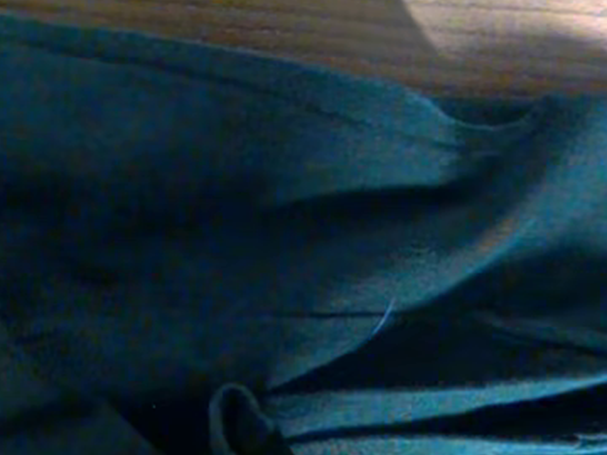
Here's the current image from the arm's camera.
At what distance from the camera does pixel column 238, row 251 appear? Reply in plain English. Estimated at 127 millimeters.
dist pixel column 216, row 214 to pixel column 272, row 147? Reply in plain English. Estimated: 20 millimeters.
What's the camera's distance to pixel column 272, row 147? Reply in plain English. Looks like 121 millimeters.
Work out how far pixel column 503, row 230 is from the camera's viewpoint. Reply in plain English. 133 millimeters or so.
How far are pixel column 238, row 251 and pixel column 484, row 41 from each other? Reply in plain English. 73 millimeters or so.
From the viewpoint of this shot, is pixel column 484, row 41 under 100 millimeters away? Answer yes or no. no
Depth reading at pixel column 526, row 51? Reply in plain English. Maybe 134 millimeters.
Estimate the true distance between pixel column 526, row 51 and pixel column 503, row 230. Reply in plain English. approx 41 millimeters
